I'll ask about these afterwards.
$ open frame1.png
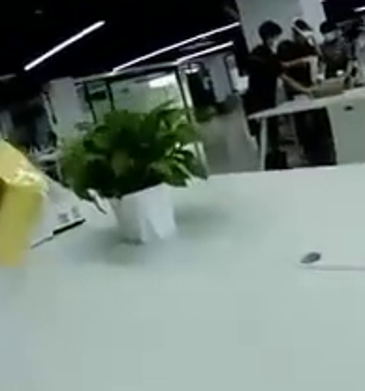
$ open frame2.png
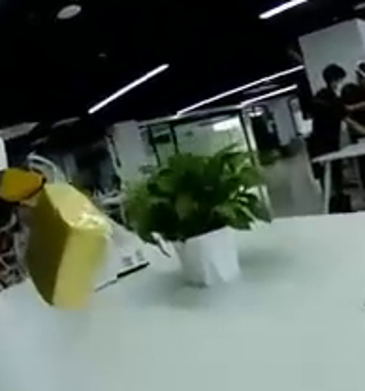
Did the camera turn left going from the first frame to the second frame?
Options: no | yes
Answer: yes
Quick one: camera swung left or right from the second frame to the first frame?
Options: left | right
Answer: right
